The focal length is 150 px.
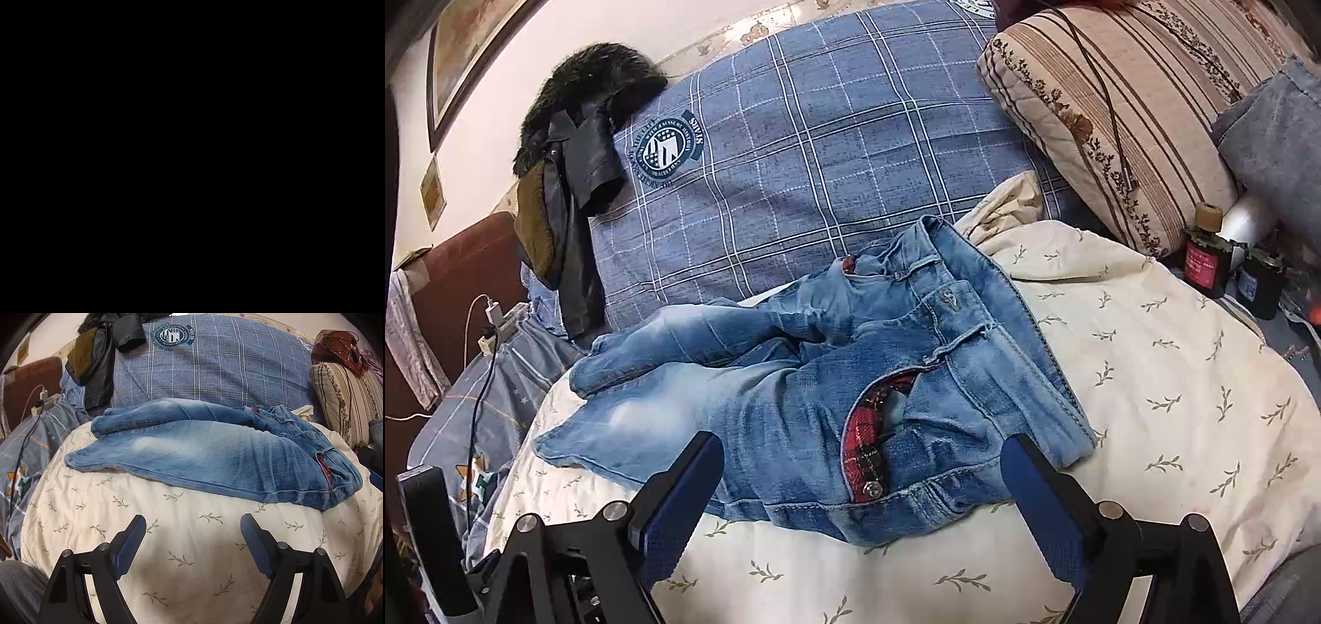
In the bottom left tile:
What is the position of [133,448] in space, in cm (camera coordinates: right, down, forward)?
(-10.9, -5.0, 25.5)

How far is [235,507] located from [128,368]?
21.32 inches

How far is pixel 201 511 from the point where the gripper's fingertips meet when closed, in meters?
0.041

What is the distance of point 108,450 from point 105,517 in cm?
15.9

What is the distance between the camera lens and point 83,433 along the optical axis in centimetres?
34.3

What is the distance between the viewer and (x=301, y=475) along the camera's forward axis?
0.152 meters

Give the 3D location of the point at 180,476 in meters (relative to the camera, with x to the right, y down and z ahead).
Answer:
(-0.017, 0.001, 0.198)

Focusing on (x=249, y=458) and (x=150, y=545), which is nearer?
(x=150, y=545)

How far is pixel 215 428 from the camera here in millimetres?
225

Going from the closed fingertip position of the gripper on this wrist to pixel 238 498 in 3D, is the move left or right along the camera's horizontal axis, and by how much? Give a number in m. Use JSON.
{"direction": "right", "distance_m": 0.058}

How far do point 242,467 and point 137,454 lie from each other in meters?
0.170

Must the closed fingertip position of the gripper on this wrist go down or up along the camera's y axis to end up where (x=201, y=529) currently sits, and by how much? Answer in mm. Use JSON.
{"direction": "down", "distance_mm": 23}

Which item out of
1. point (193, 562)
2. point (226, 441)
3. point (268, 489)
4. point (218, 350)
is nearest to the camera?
point (193, 562)

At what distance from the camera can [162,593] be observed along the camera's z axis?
4.11 inches

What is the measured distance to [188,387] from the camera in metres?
0.412

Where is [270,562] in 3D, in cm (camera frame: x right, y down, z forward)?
(4.2, 4.7, 6.3)

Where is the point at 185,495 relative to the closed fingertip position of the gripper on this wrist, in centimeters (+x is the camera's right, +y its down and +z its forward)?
(-1.0, -1.0, 5.6)

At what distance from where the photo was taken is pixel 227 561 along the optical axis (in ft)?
0.417

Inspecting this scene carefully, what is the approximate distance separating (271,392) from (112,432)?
1.657 feet

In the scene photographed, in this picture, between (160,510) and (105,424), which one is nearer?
(160,510)

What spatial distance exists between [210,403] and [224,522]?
24.9 cm

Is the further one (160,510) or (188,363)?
(188,363)

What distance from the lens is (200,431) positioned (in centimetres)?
23.9

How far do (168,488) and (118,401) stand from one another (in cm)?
42.4

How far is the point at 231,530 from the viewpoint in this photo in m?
0.152

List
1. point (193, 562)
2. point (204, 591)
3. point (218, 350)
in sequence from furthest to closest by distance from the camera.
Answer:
point (218, 350), point (193, 562), point (204, 591)

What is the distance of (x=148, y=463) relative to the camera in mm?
218
